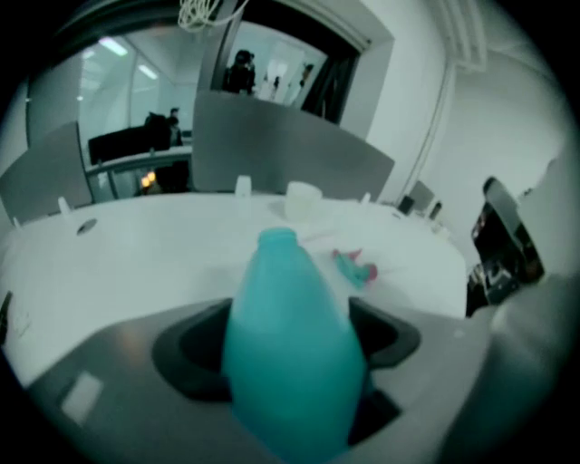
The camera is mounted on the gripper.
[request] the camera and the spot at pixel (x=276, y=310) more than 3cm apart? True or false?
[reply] True.
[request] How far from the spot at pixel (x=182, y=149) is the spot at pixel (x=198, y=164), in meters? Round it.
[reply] Roughly 1.18m.
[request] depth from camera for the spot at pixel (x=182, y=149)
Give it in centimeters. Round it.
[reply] Roughly 94cm.
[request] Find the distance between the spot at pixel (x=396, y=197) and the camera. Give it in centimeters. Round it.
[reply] Roughly 122cm.
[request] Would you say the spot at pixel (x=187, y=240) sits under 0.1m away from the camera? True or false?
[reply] False.
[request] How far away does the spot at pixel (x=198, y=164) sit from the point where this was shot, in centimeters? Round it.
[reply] Roughly 27cm.
